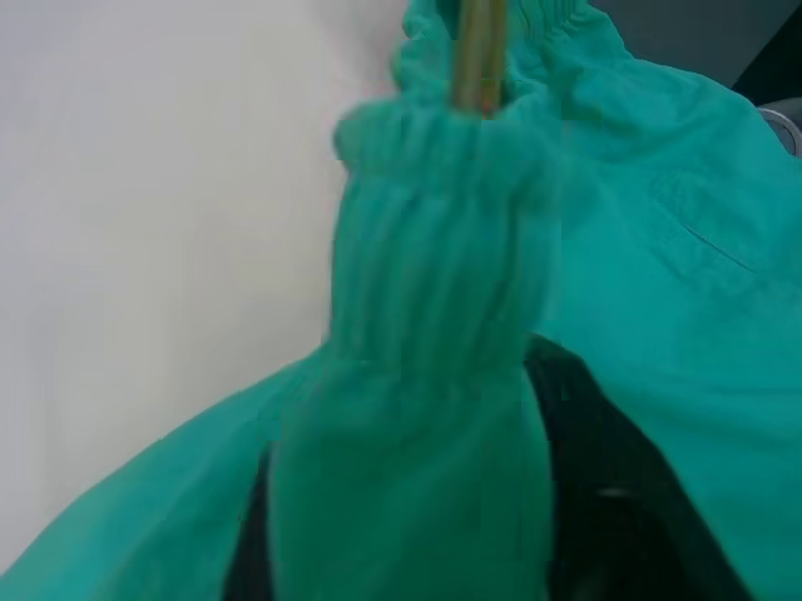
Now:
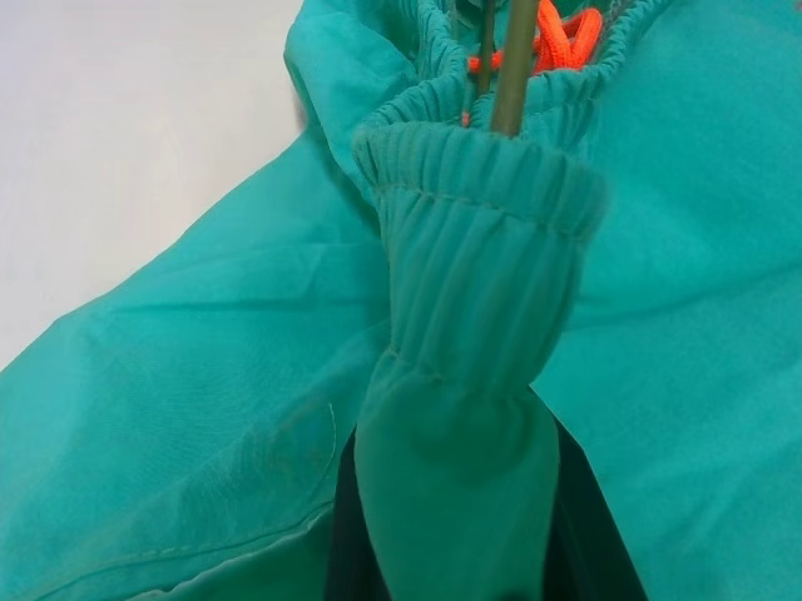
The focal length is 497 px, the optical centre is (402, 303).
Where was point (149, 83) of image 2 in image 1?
[107, 215]
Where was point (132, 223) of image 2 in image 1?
[120, 348]
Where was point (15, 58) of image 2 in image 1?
out of view
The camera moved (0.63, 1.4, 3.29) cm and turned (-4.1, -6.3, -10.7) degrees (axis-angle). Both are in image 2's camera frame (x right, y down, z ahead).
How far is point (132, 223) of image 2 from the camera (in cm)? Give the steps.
Same point in image 1: (120, 348)
Lens distortion: small
With the camera's turn undone = (120, 348) rotated by (4.1, 6.3, 10.7) degrees = (188, 266)
Shift in x = 188 − 132 = 56 px
Pixels from centre = 188 − 402 = -214 px
Depth = (focal length × move right − pixels from centre × move ahead) / shift = (497 × 0.63 − (-214) × 3.29) / 56 = (313.11 − (-704.06)) / 56 = 1017.17 / 56 = 18.2 cm
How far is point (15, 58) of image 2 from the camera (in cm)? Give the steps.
Same point in image 1: out of view, so can't triangulate
Depth ≈ 24.4 cm
